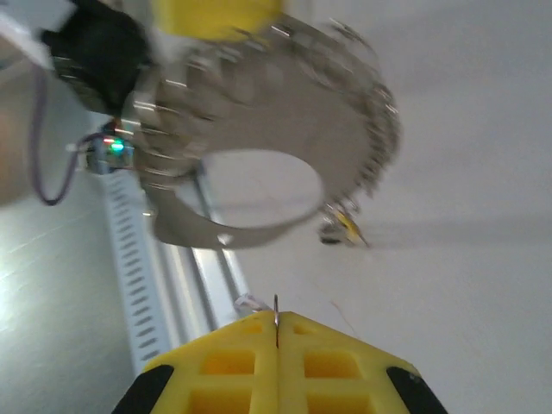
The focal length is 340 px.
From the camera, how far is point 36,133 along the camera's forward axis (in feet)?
1.611

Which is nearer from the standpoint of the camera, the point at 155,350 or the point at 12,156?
the point at 155,350

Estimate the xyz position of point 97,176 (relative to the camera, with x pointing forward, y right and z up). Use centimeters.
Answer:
(42.7, -22.5, 3.9)

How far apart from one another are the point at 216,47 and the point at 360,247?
0.246 meters

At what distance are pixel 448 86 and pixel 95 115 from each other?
453mm

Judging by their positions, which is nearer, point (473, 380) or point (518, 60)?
point (473, 380)

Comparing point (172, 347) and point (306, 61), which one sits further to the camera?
point (172, 347)

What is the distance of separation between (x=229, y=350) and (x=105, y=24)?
346 mm

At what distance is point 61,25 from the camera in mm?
301

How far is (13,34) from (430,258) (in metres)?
0.417

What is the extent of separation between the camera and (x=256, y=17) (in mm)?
100

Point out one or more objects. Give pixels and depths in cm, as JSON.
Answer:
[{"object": "brass key", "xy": [342, 228], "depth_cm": 31.8}]

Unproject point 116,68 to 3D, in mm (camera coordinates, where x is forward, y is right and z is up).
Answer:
(319, -149, 131)

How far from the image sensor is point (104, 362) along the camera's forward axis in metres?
0.324

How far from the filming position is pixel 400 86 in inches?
14.49

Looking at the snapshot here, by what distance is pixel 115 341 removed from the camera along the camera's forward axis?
0.330 m

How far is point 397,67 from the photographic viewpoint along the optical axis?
0.380 metres

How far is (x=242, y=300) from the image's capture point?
314 millimetres
